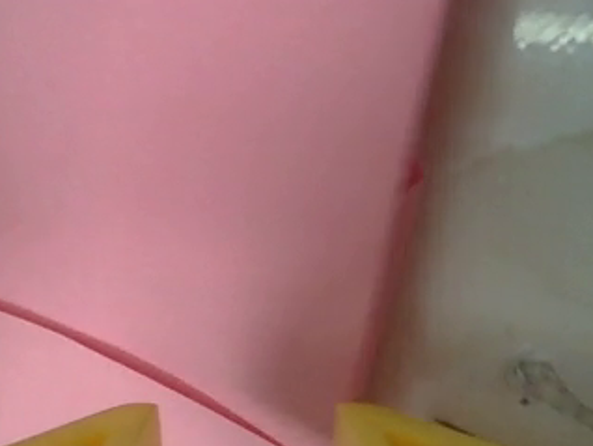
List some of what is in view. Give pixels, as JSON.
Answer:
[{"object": "paper", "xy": [170, 23]}]

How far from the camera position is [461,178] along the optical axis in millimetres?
89

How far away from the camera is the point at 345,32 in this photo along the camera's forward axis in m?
0.087

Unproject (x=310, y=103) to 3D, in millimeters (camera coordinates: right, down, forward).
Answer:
(2, -15, 91)

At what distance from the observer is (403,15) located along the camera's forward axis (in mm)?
84

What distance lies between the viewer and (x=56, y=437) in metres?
0.080

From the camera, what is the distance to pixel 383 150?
0.295 ft

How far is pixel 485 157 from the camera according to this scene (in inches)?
3.40

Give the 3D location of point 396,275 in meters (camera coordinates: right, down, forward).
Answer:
(0.013, 0.007, 0.097)

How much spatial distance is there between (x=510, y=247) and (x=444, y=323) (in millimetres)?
14

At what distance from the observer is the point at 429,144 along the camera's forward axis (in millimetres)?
90

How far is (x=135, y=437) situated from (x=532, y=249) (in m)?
0.049

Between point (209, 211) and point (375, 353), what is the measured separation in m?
0.030

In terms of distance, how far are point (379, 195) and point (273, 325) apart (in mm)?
25

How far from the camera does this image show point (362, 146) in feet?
0.297
